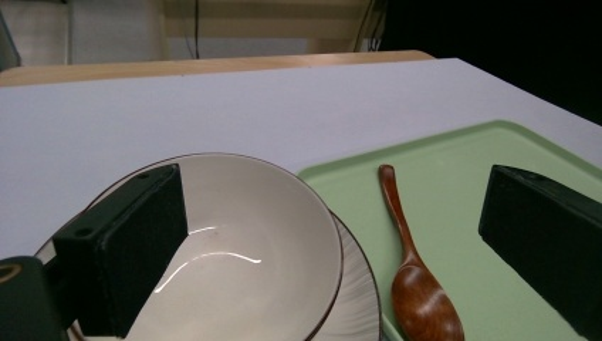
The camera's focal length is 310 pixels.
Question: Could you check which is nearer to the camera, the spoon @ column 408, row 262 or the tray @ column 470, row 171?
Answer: spoon

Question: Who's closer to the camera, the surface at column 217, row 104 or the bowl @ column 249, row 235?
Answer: bowl @ column 249, row 235

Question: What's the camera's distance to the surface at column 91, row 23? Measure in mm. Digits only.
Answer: 2223

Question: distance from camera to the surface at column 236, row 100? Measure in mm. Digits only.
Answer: 376

